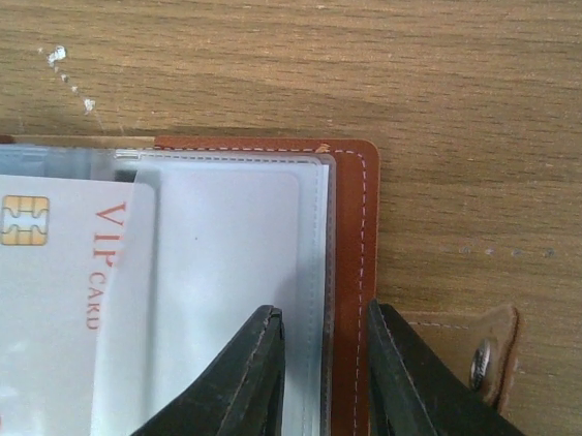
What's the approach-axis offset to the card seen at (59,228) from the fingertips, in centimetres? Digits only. 1.3
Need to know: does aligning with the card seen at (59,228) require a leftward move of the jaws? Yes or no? Yes
